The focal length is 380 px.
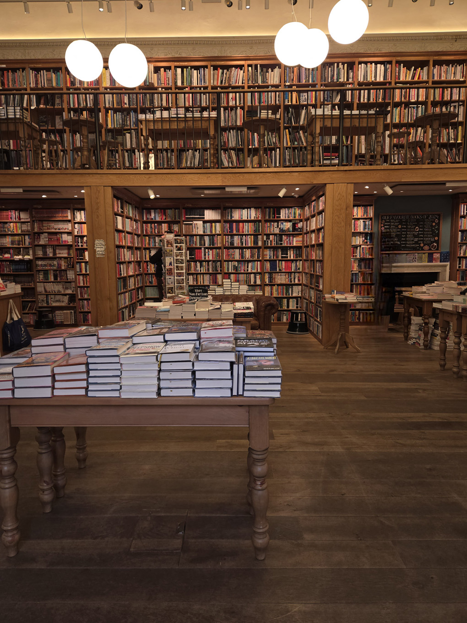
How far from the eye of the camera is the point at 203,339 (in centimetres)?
194

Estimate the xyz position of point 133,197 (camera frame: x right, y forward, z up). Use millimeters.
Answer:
(-1903, 7289, 2154)

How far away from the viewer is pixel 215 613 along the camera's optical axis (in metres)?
1.42

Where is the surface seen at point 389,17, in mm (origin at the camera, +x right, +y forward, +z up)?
(2846, 7027, 5362)

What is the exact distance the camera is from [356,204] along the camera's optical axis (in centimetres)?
783

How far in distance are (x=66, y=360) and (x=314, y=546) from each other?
1.44 m

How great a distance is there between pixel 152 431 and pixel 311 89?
498cm

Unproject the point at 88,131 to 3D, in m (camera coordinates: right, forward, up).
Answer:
(-2.66, 7.06, 3.30)

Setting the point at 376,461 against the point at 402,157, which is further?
the point at 402,157

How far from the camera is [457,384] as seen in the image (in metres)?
4.20

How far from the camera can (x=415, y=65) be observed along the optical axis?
754cm

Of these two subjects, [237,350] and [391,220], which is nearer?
[237,350]

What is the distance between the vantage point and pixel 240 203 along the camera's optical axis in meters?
7.88

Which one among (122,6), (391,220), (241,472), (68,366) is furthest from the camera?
(391,220)

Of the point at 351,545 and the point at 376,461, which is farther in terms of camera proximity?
the point at 376,461

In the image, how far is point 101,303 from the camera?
19.6ft

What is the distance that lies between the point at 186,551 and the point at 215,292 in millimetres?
5518

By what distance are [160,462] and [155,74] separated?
7491 millimetres

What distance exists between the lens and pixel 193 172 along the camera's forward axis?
19.0 ft

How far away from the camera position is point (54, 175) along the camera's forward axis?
570 centimetres

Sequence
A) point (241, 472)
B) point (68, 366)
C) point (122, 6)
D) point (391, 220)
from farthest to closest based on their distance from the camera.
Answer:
point (391, 220), point (122, 6), point (241, 472), point (68, 366)

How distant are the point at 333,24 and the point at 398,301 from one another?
238 inches

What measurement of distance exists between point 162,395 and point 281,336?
17.5ft
